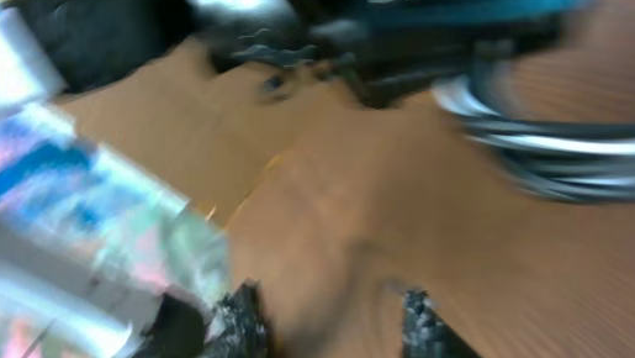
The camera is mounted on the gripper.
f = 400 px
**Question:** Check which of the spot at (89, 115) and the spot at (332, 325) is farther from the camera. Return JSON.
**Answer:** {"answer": "spot at (89, 115)"}

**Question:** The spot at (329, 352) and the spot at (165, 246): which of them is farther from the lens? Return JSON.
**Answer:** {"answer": "spot at (165, 246)"}

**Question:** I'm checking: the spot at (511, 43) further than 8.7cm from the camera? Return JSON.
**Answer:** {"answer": true}

